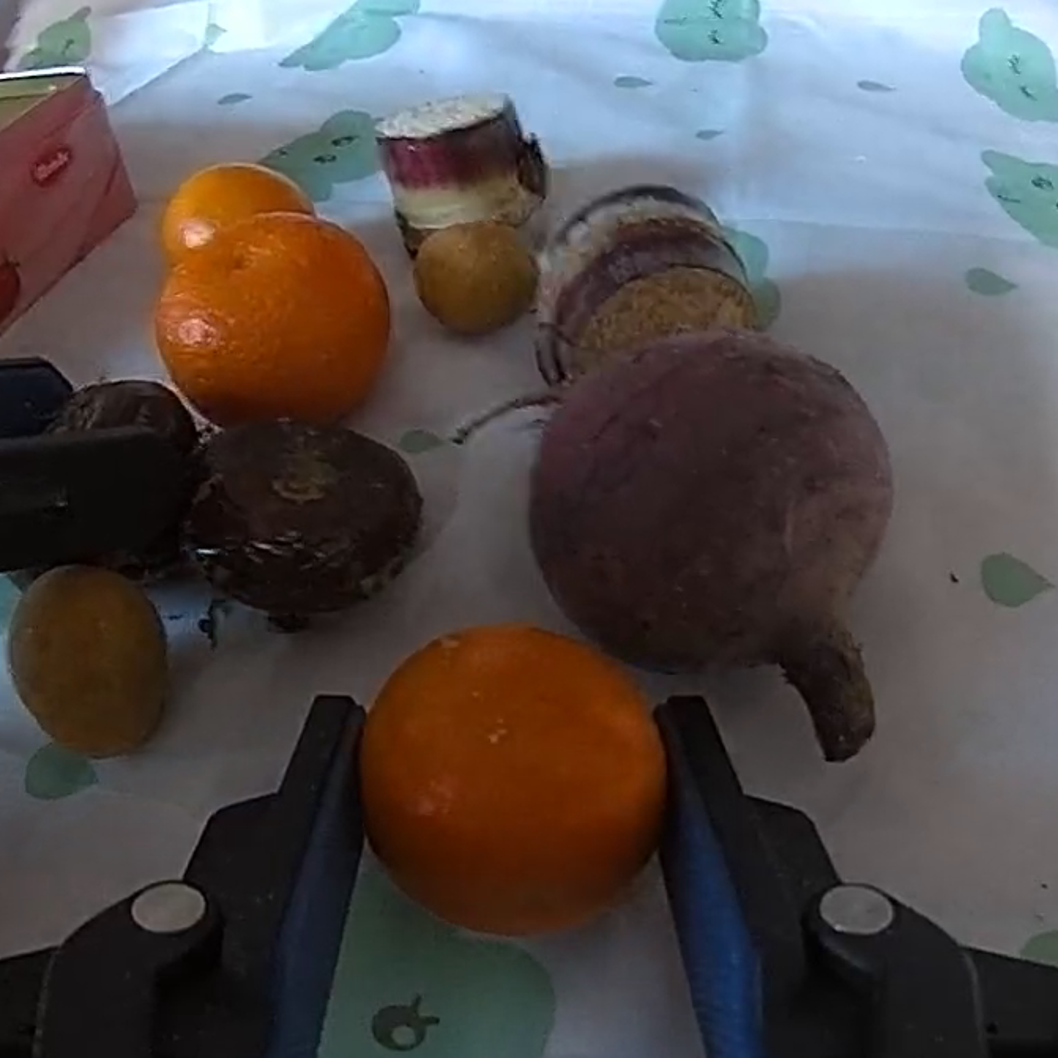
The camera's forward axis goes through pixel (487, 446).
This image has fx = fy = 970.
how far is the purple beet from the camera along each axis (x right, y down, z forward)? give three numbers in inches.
(1.0, 0.0, 4.5)
